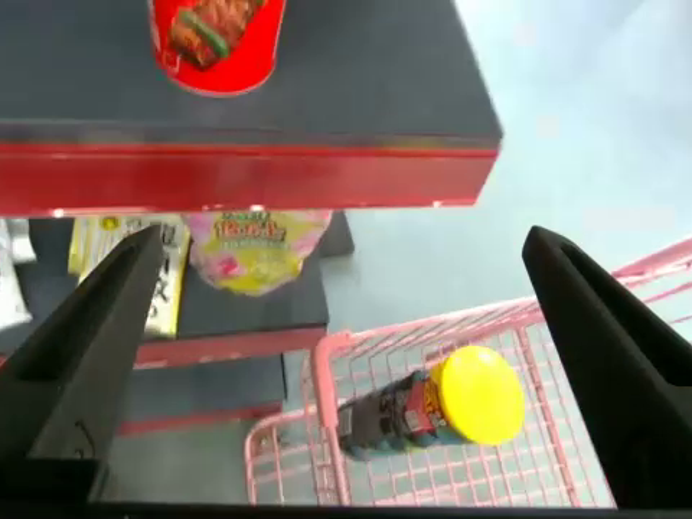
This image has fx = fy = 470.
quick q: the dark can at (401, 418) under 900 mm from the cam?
yes
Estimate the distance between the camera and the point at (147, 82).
approx. 228 mm
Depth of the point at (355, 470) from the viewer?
approx. 1056 mm
